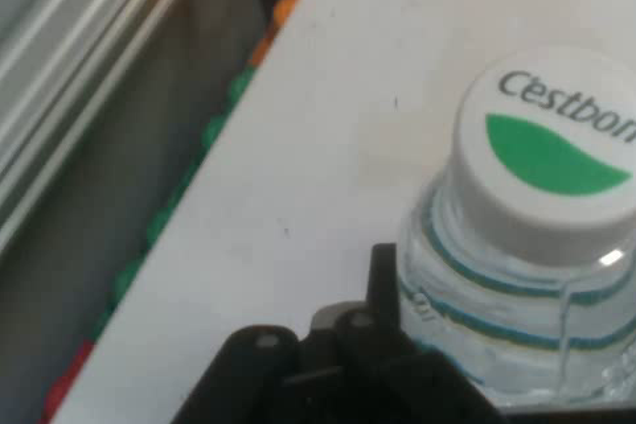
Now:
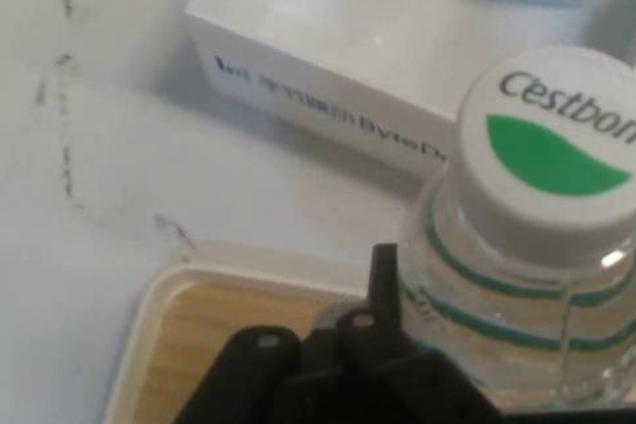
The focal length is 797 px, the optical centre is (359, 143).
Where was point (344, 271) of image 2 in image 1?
out of view
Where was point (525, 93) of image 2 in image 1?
moved
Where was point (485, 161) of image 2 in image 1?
moved
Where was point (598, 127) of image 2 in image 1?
moved
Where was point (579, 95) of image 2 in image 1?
moved
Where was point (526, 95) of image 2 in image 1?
moved
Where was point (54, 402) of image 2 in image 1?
out of view
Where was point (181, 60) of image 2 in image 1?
out of view
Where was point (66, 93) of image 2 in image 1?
out of view
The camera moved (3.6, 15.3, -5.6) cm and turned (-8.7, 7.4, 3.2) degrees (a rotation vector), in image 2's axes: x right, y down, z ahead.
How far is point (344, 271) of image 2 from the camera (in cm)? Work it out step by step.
In image 1: out of view, so can't triangulate
Depth by eye ≈ 38.6 cm
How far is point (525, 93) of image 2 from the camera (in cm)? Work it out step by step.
In image 1: it moved, so can't triangulate
Depth by eye ≈ 13.1 cm
